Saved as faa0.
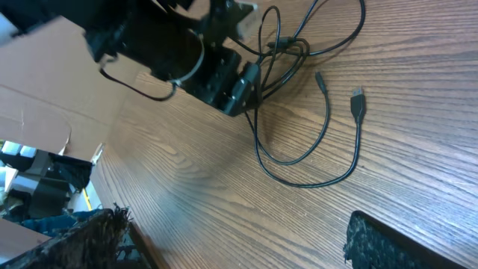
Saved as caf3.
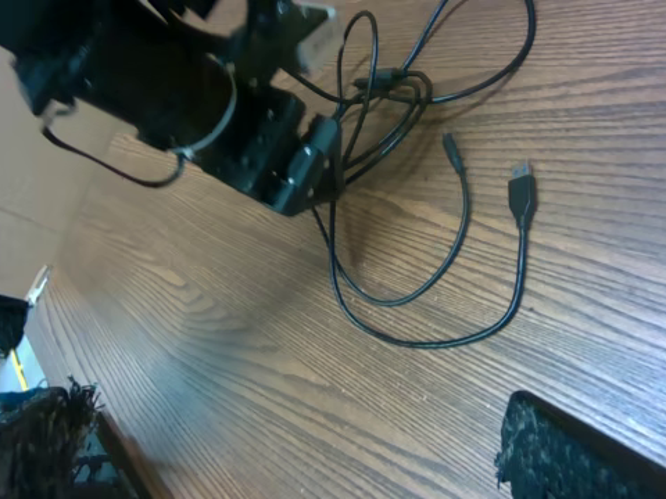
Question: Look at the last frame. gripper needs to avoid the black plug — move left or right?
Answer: left

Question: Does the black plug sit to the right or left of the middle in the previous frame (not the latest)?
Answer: right

